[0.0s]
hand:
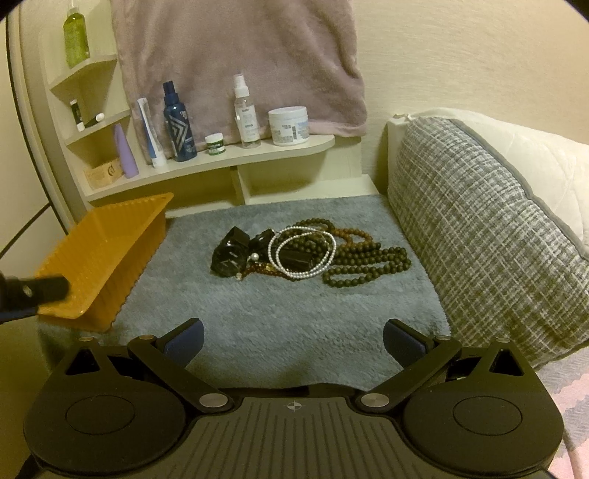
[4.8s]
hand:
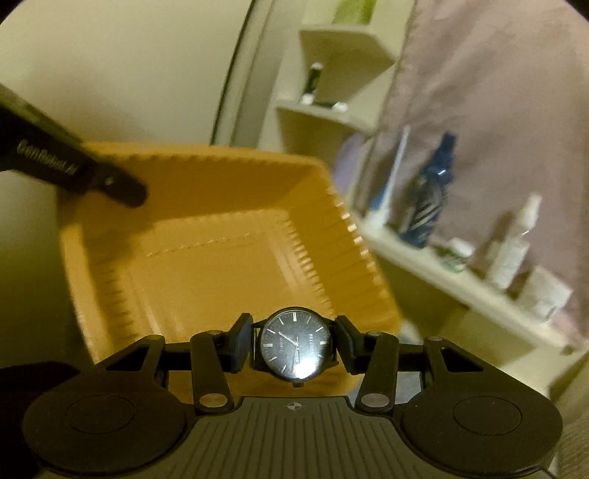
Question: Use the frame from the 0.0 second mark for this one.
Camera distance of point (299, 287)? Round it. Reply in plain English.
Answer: Looking through the camera, point (299, 287) is about 31 centimeters away.

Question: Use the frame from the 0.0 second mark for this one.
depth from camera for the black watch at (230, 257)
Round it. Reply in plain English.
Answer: The black watch at (230, 257) appears at a camera distance of 33 centimeters.

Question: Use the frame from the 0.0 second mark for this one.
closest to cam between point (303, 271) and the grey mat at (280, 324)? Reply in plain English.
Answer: Weighing point (303, 271) against the grey mat at (280, 324) for camera distance, the nearer is the grey mat at (280, 324).

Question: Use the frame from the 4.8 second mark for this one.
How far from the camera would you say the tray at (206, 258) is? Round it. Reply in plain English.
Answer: Relative to the camera, the tray at (206, 258) sits at a depth of 23 centimeters.

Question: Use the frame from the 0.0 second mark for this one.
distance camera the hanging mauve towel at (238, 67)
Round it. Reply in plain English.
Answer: The hanging mauve towel at (238, 67) lies at roughly 39 centimeters from the camera.

